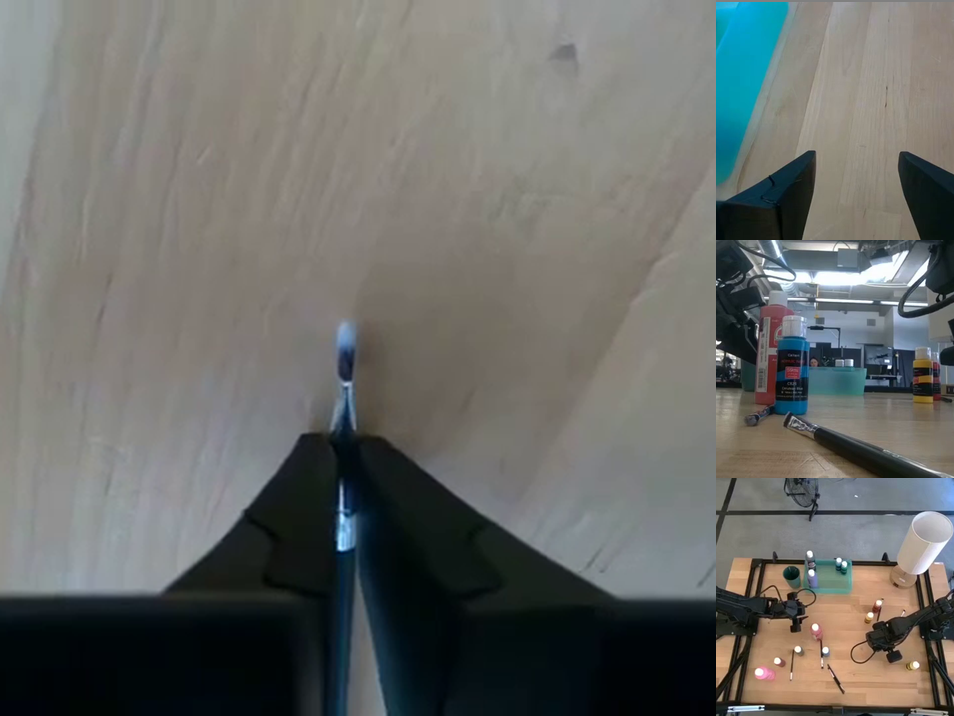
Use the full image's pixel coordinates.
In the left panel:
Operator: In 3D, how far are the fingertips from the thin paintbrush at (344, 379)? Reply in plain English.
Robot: From the end effector fingertips to the thin paintbrush at (344, 379) it is 0.017 m.
